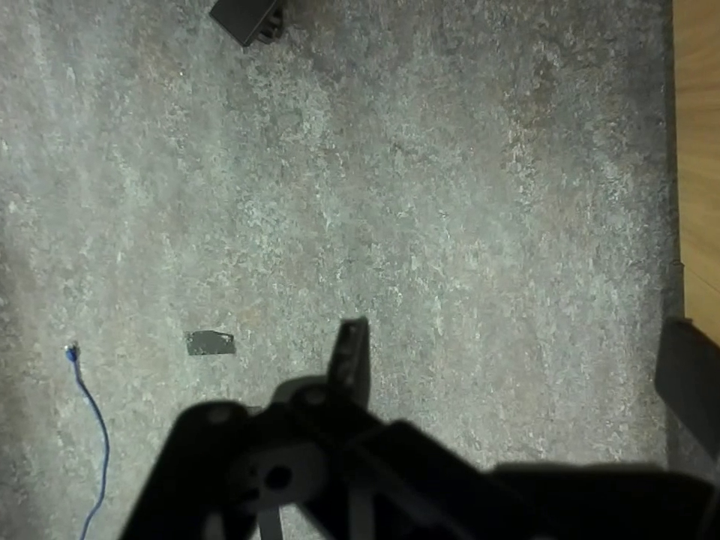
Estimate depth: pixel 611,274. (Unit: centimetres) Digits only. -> 89
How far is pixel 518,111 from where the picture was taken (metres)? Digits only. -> 0.86
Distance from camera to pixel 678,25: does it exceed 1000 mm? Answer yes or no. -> no
